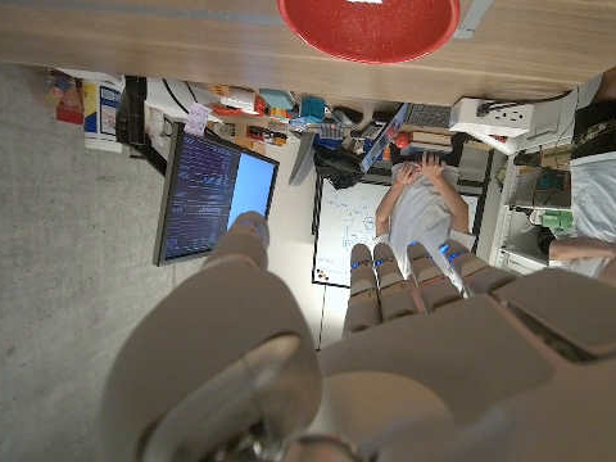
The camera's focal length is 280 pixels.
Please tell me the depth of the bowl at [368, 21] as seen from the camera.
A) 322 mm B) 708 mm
A
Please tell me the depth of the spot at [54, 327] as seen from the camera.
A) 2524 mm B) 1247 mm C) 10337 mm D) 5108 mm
B
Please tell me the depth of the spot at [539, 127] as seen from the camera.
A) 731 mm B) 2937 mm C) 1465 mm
C
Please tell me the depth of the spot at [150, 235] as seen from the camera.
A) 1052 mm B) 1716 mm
B
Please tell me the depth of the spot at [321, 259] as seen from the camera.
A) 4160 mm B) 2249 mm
B
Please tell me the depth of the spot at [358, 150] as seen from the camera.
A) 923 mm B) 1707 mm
B
